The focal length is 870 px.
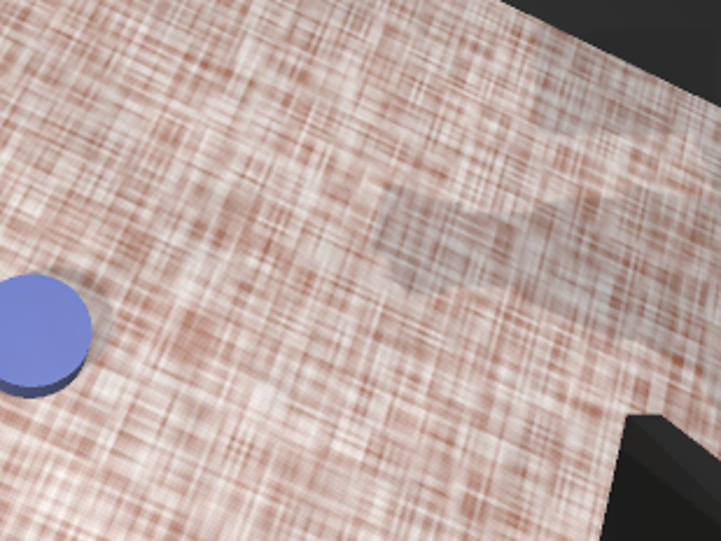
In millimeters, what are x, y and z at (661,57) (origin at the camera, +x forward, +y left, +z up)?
(1522, -473, 341)

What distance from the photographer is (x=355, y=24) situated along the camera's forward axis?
48.7 centimetres

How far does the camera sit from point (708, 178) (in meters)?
0.534

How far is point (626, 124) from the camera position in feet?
1.733

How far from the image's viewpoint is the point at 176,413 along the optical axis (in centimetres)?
37.1

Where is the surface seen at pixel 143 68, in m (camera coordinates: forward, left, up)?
(0.429, 0.109, 0.102)

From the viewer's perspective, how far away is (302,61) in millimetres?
465

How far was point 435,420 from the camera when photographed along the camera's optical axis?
1.363ft

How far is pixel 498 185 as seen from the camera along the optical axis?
480 millimetres

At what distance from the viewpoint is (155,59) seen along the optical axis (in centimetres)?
43.3
